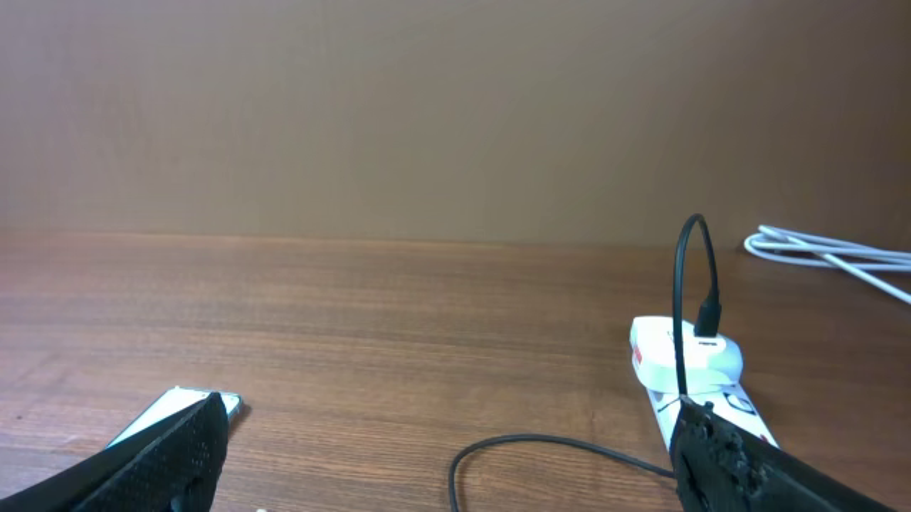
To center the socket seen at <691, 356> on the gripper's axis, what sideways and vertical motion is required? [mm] 166 mm to the right / 125 mm down
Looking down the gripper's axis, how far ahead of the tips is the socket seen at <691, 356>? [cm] about 19.0 cm
